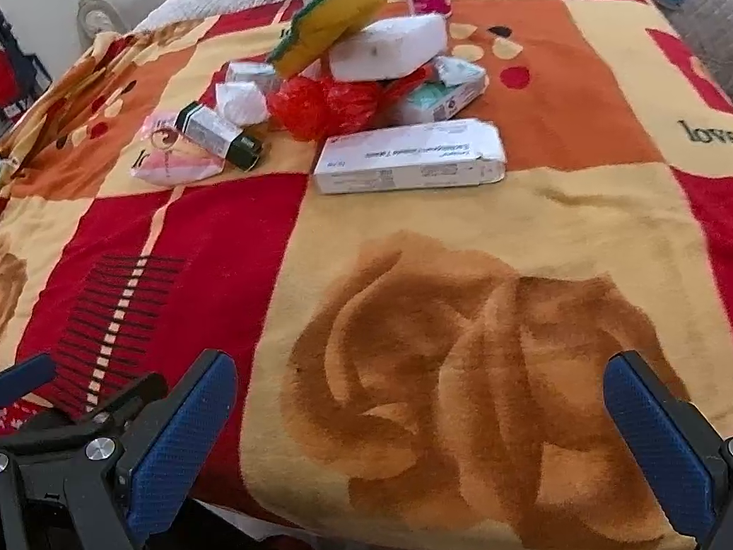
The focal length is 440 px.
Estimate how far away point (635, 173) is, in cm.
25.7
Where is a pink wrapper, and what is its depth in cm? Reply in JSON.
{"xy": [174, 158], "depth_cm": 32.9}
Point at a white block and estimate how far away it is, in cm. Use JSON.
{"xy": [389, 51], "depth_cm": 26.3}
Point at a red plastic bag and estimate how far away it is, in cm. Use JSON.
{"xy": [326, 104], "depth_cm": 29.1}
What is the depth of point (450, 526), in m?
0.16
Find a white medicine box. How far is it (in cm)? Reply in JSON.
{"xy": [411, 158], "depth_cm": 28.1}
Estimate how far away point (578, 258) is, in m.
0.23
